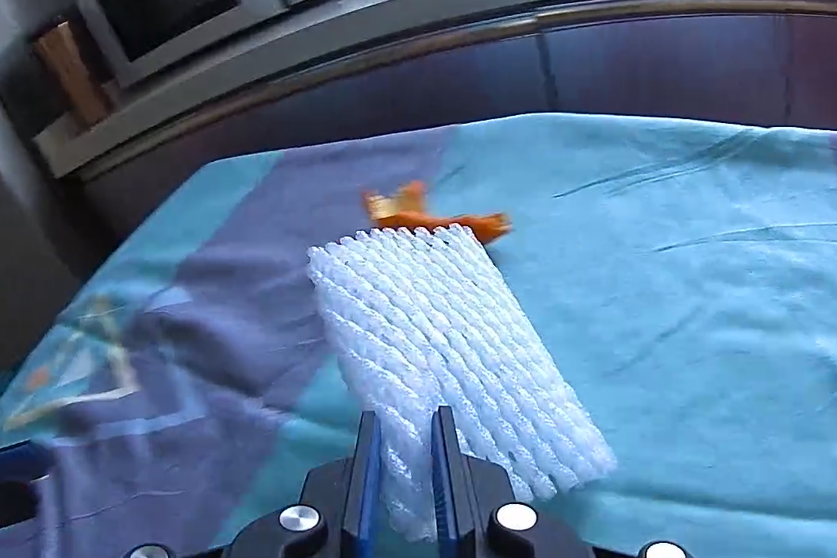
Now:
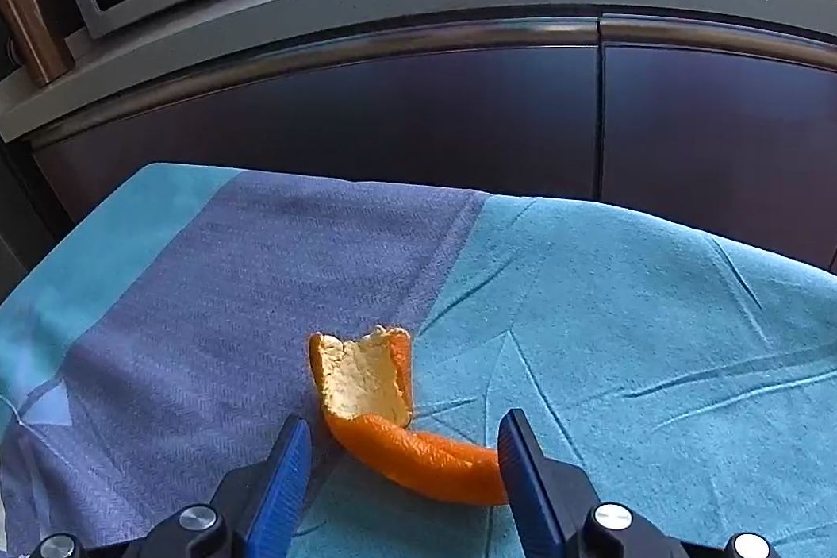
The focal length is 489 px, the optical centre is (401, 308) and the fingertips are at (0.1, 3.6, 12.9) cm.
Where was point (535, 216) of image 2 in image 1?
[490, 126]
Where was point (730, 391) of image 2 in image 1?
[621, 186]
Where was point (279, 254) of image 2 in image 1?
[329, 181]
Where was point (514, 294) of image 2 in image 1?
[482, 166]
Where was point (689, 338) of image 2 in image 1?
[592, 166]
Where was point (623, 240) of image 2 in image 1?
[547, 128]
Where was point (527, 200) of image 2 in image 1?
[486, 121]
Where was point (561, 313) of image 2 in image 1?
[511, 168]
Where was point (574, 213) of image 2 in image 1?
[516, 120]
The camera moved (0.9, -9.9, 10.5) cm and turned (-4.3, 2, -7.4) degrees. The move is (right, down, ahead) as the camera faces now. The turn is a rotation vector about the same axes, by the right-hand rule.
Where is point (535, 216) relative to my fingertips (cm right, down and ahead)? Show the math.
Same point in image 1: (490, 126)
Lens distortion: too large to triangulate
Depth: about 20.3 cm
Right of the camera: about 5.8 cm
Down from the camera: about -4.0 cm
From the fingertips = (right, down, depth) - fingertips = (5.8, -4.0, 20.3) - (0.1, 3.6, 12.9) = (5.7, -7.6, 7.4) cm
Is that point where the fingertips would close? no
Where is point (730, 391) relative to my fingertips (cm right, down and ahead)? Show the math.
Same point in image 1: (621, 186)
Lens distortion: too large to triangulate
Depth: about 13.8 cm
Right of the camera: about 11.2 cm
Down from the camera: about 2.9 cm
From the fingertips = (right, down, depth) - fingertips = (11.2, 2.9, 13.8) - (0.1, 3.6, 12.9) = (11.1, -0.7, 0.9) cm
Is that point where the fingertips would close? no
